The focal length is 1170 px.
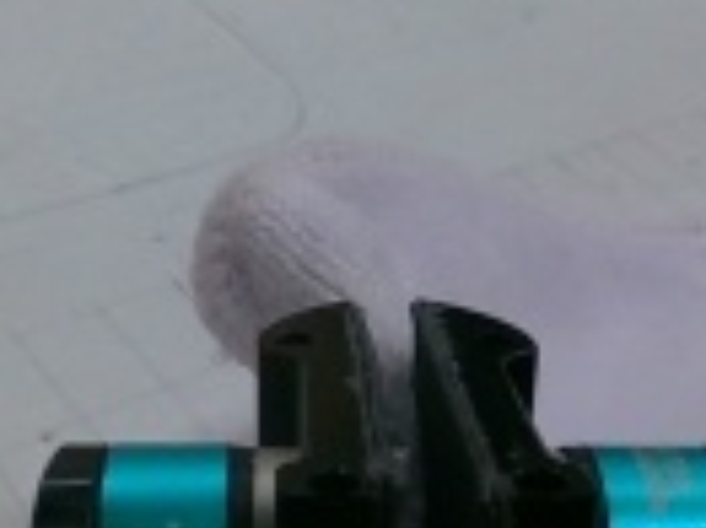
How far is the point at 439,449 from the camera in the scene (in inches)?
3.64

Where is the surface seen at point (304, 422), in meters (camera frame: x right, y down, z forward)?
(-0.004, 0.012, 0.089)

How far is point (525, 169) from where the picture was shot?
13.12 inches

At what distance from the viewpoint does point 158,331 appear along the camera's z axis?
236 mm

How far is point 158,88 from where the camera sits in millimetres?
307

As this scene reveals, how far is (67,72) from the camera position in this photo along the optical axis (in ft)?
0.986

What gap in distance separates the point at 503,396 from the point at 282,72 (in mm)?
252

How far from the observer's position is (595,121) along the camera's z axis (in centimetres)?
36.8

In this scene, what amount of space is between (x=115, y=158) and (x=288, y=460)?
0.663ft

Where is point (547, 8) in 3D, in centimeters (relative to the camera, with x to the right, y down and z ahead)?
(6.7, -9.0, 42.6)

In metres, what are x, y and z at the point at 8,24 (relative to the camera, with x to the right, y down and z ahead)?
(-0.092, -0.064, 0.310)

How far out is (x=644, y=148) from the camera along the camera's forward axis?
1.197 ft

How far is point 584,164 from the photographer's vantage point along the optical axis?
1.133 ft

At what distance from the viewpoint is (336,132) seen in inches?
12.50
